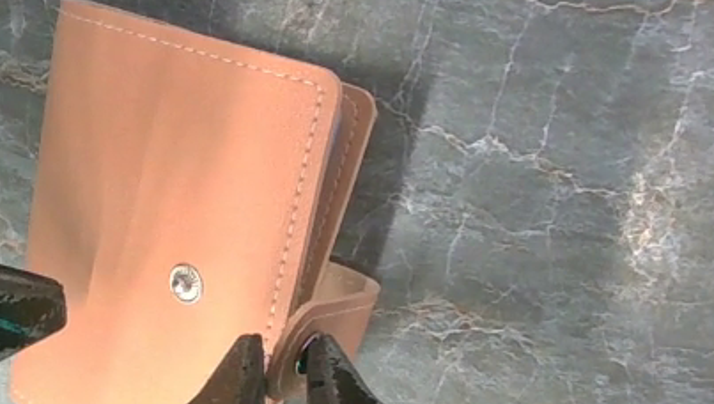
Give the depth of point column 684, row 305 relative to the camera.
About 16.6 cm
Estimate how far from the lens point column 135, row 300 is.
About 17.0 cm
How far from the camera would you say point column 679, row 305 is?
About 16.6 cm
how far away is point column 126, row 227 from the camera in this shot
About 16.7 cm
